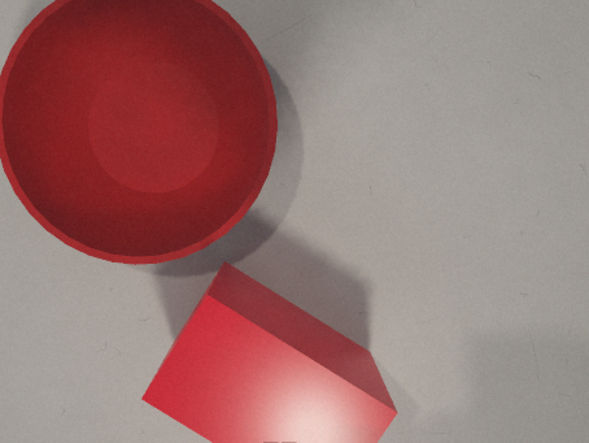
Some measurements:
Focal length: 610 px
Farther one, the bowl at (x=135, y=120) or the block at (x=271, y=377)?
The bowl.
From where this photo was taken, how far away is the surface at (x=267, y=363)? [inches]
8.0 in.
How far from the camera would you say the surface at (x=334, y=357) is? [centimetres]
22.2 cm.
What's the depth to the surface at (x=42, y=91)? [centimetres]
23.4 cm.
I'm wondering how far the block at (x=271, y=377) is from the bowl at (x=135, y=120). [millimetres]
121 mm.
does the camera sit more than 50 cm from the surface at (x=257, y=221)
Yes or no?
No.
